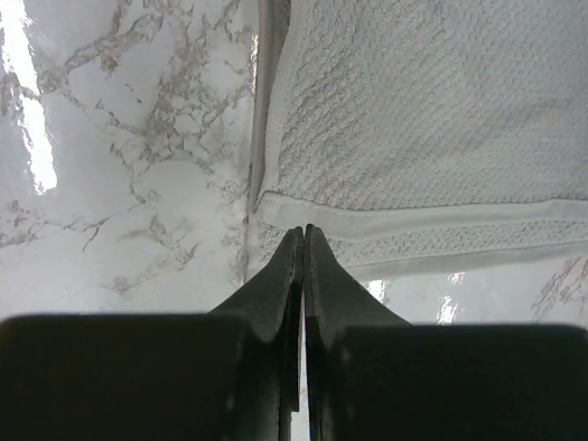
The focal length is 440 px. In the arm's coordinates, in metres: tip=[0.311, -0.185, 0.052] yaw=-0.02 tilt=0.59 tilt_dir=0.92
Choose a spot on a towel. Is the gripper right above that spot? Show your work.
Towel: at (459, 118)
Spot straight below the gripper: (266, 189)
Offset right in the image: about 0.093 m
Offset up in the image: about 0.023 m
Image right, in the arm's axes = (cos(yaw), sin(yaw)) = (cos(-0.02), sin(-0.02)) = (1.000, -0.020)
Image up, in the arm's axes = (-sin(yaw), cos(yaw)) = (0.020, 1.000)
Move = offset right * image right + offset up * image up = 0.093 * (1.000, -0.020) + 0.023 * (0.020, 1.000) = (0.093, 0.021) m
Target = tip + move = (0.311, -0.185) + (0.093, 0.021) = (0.404, -0.164) m
Length of the move = sqrt(0.093^2 + 0.021^2) = 0.095 m
Lined up (within 0.02 m)? 0.095 >= 0.02, so no
